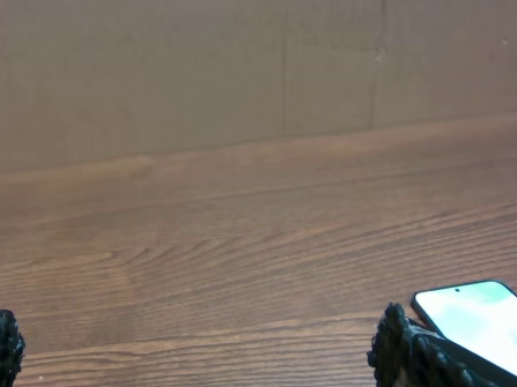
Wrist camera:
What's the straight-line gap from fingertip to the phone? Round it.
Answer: 0.28 m
